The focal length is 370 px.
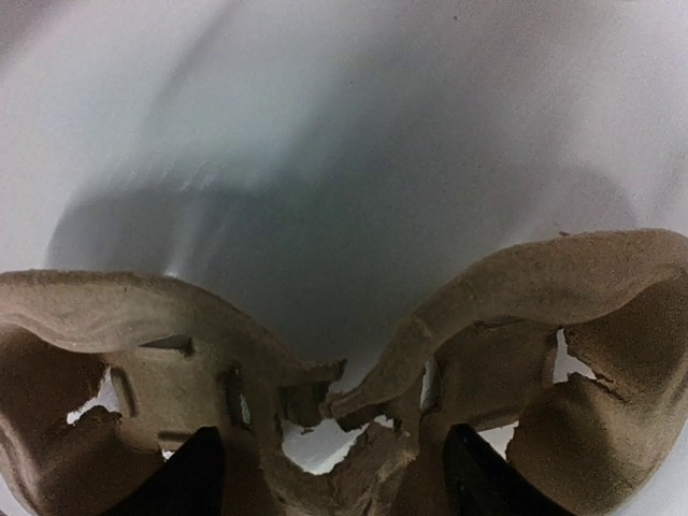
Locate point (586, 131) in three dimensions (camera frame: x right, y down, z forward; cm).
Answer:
(7.7, -3.9, 9.1)

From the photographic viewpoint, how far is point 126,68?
8.4 cm

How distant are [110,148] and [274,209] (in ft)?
0.172

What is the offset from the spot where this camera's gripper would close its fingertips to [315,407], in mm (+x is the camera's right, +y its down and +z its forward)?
(-5, -12, 2)

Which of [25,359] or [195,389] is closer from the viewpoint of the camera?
[25,359]

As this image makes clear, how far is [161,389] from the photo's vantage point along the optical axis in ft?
0.345

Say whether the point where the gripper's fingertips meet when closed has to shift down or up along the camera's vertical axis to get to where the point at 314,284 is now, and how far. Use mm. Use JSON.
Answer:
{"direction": "up", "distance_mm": 45}

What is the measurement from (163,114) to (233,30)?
0.030m

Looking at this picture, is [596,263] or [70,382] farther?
[70,382]

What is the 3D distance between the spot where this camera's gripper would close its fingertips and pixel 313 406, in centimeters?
1.3

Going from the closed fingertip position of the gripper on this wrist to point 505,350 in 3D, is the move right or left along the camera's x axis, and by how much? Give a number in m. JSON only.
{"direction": "right", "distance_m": 0.053}

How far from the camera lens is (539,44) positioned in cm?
8.5

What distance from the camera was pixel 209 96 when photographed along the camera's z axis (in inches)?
3.44

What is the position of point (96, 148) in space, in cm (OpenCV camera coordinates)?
(-7.0, -3.2, 8.9)

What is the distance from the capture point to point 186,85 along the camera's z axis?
0.086 m

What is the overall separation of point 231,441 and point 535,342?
0.101 metres

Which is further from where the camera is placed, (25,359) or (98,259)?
(98,259)

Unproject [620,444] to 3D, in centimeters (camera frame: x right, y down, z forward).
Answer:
(8.8, 5.7, 8.1)

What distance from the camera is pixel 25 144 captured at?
87mm

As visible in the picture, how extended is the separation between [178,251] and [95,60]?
0.065m

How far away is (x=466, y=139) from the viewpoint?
0.302 ft

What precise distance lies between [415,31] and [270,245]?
0.230 feet

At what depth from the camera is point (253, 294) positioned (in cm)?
10.0

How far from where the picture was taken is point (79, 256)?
0.316ft

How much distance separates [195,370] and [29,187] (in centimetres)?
8.2
